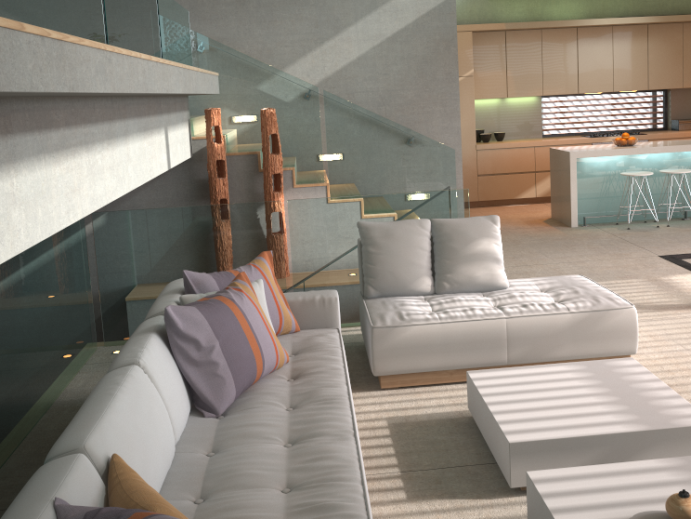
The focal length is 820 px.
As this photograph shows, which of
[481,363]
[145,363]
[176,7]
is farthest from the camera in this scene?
[176,7]

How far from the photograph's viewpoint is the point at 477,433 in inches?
164

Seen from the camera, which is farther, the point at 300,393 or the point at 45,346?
the point at 45,346

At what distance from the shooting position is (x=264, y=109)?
7632mm

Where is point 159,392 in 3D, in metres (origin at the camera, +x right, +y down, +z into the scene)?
(-0.71, 0.51, 3.24)

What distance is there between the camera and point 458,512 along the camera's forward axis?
343 centimetres

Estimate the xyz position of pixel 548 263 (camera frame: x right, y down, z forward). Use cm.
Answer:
(195, 4, 782)

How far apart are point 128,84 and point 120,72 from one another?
16 centimetres

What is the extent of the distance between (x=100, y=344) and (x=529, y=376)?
11.0 ft

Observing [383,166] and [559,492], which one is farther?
[383,166]

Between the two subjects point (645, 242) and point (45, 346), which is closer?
point (45, 346)

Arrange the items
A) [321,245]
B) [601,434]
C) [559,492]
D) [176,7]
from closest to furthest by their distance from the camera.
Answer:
[559,492], [601,434], [321,245], [176,7]

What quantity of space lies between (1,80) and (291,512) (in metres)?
1.57

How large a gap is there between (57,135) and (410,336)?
7.26 feet

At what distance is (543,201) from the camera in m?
11.7

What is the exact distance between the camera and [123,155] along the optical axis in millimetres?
4889

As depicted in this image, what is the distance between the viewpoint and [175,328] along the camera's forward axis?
359cm

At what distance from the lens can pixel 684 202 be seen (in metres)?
9.55

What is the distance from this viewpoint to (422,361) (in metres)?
4.76

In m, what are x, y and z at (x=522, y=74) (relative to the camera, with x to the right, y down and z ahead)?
(2.53, -2.63, 11.49)

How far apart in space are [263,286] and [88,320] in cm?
201

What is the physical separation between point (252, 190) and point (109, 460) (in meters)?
5.56

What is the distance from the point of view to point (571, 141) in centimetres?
1148
